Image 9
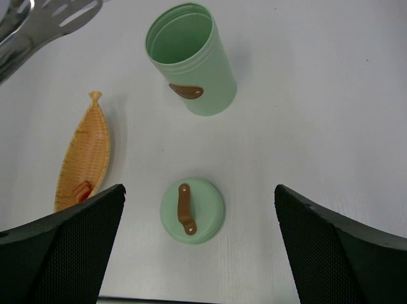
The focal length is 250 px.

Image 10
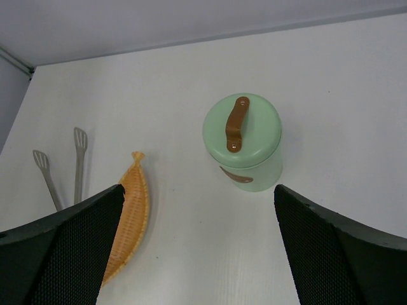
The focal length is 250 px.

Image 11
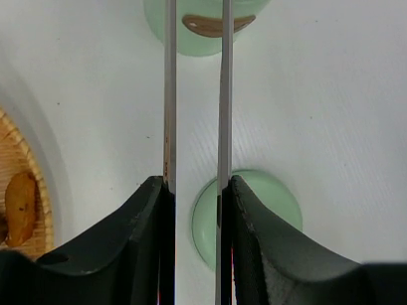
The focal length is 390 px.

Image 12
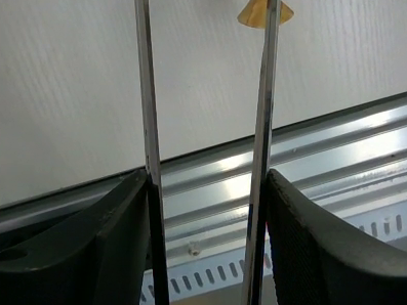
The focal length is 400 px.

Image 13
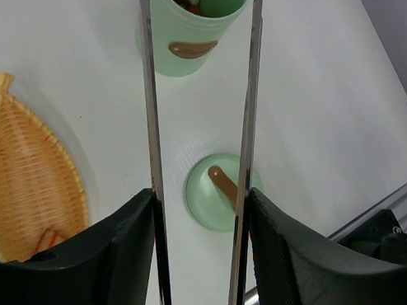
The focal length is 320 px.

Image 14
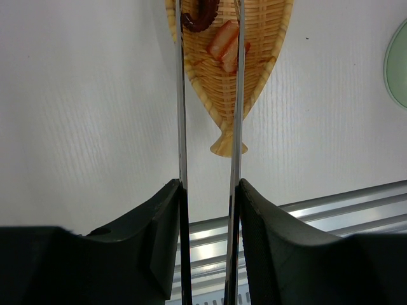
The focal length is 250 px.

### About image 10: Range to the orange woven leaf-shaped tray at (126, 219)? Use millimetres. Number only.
516

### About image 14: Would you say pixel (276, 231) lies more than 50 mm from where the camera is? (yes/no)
Yes.

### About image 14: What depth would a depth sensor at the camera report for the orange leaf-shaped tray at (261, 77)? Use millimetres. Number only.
212

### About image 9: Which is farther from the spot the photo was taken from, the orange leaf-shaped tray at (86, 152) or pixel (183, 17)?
orange leaf-shaped tray at (86, 152)

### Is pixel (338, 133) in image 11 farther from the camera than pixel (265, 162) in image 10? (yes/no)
Yes.

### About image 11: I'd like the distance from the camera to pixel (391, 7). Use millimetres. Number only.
433

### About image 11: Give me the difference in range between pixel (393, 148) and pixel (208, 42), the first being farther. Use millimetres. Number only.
90

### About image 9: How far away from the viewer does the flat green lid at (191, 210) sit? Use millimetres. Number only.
386

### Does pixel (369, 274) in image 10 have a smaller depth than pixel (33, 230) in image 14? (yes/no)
No.

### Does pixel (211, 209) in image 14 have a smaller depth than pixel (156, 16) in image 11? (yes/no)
Yes.

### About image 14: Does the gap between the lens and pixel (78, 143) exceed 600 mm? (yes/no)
No.

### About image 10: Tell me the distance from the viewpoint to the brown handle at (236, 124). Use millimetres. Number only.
316

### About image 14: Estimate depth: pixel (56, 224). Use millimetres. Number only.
267

